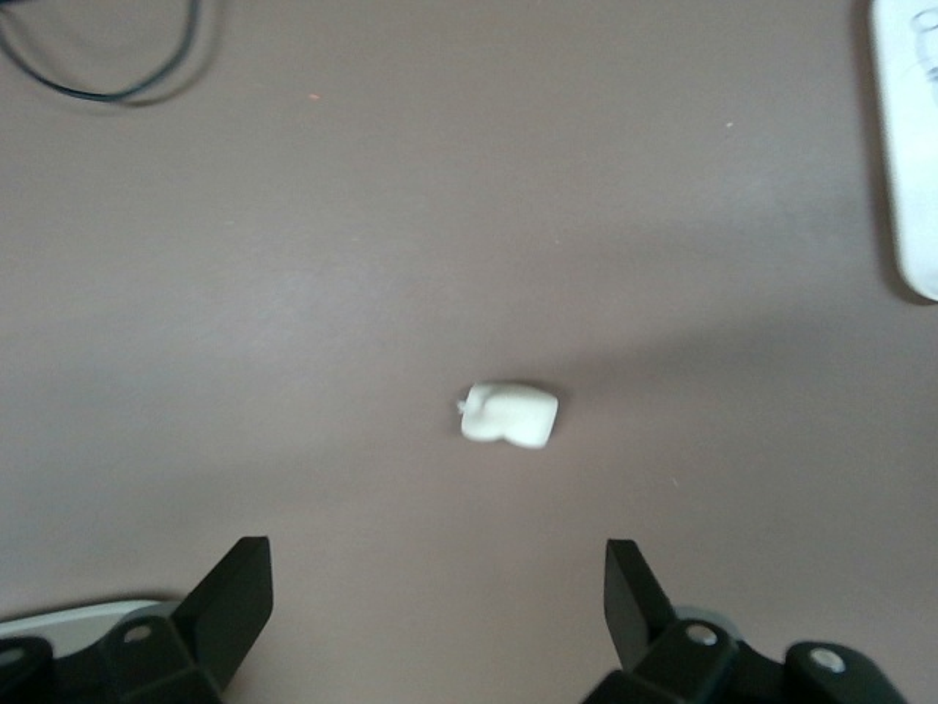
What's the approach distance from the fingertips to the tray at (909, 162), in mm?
216
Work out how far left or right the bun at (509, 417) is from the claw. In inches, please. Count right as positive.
1.4
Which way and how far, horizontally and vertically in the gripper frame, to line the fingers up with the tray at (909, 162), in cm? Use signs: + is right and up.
(29.1, 17.1)
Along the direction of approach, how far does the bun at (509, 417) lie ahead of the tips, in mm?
232
